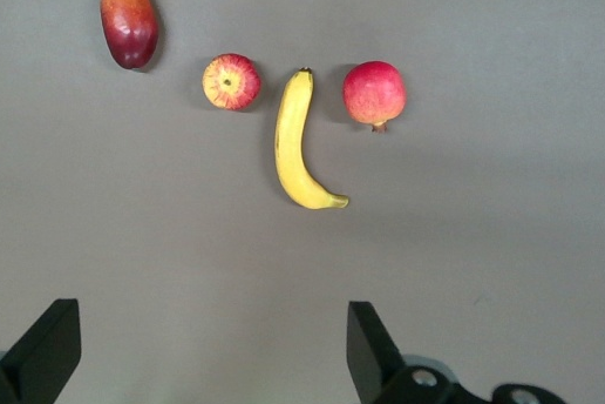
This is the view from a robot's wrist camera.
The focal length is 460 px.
Operator: From the apple @ (231, 82), in which camera directions and by how much does the banana @ (304, 189) lie? Left/right, up/down, forward/back please. Measure in centimeters.
Robot: right: 9.4 cm, down: 13.2 cm, forward: 5.0 cm
Operator: I'm curious, is the apple narrower than 10 cm? True or false?
Robot: true
